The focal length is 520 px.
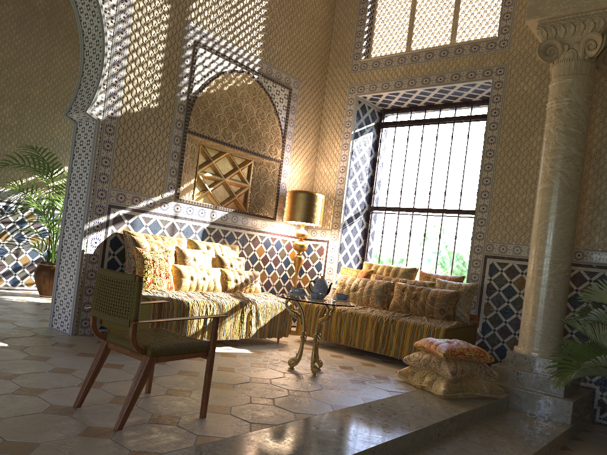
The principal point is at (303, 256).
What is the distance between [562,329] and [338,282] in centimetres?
389

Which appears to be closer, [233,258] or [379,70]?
[233,258]

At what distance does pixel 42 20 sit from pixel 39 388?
9892 millimetres

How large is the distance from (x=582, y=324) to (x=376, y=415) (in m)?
3.12

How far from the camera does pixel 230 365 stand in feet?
22.4

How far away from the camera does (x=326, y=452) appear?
4156mm

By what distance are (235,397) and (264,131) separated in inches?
238

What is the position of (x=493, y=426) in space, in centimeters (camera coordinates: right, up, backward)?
(224, -200, -619)

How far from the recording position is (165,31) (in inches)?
323

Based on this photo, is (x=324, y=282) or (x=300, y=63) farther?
(x=300, y=63)

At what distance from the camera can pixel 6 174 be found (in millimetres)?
11322

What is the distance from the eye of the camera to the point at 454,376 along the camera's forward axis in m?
6.45

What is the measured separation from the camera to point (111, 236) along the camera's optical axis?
782 cm

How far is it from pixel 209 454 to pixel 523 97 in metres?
7.69

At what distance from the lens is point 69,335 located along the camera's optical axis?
7502 millimetres

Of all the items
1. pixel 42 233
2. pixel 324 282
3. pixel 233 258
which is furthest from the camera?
pixel 42 233

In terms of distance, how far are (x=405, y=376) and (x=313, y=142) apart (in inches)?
233

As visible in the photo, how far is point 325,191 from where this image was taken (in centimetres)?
1115

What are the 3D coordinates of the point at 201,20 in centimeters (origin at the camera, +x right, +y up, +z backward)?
(-170, 392, -870)

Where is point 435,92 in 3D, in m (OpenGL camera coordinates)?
(2.53, 3.15, -10.02)

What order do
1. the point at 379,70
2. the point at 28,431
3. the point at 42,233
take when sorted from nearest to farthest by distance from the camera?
the point at 28,431
the point at 379,70
the point at 42,233

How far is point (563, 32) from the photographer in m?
7.41
